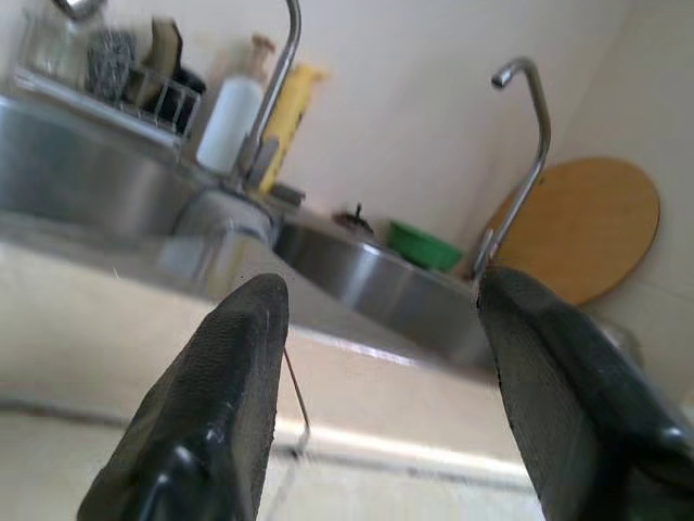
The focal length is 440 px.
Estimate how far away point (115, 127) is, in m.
0.54
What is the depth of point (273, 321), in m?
0.09
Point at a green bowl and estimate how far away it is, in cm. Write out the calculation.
Location: (425, 250)
Endpoints: (389, 232), (454, 265)
Size in the image = sqrt((454 - 389)**2 + (265 - 232)**2) = 73 px
True size ~ 11.8 cm
Distance from the camera = focal length * true size / size in the image = 440 * 11.8 / 73 = 71.1 cm
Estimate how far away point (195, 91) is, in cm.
58.2
